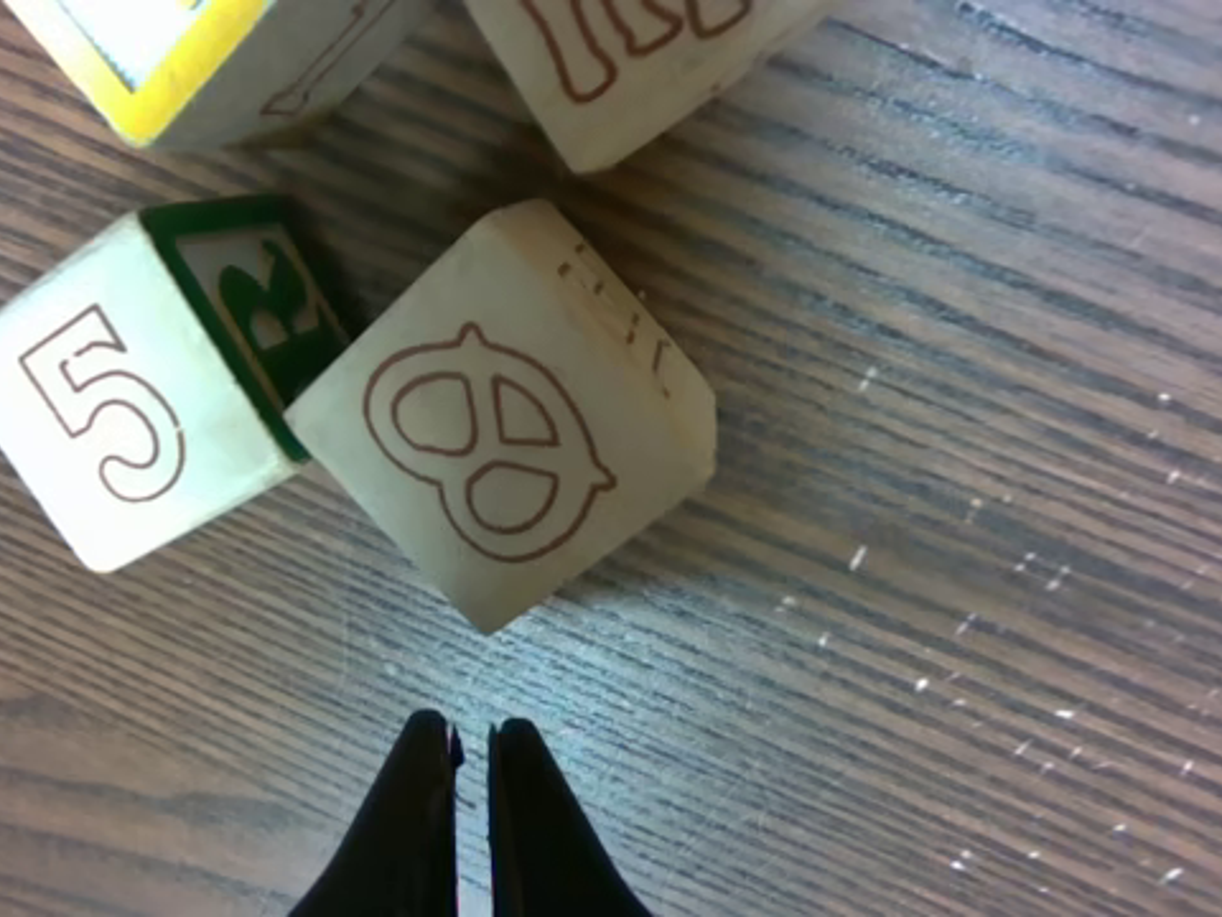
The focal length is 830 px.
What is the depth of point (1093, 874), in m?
0.109
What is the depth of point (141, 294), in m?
0.079
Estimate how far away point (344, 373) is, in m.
0.076
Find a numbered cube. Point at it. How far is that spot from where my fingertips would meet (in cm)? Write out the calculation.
Where the fingertips would meet: at (492, 758), depth ≈ 9.5 cm
Numbered cube: at (131, 373), depth ≈ 8.2 cm
Ahead = object depth - fingertip depth = 8.2 - 9.5 = -1.3 cm
Right of the fingertips ≈ -3.6 cm
Down from the fingertips ≈ -4.3 cm
Straight-line distance = √(ahead² + right² + down²) = √((-1.3)² + (-3.6)² + (-4.3)²) = 5.8 cm
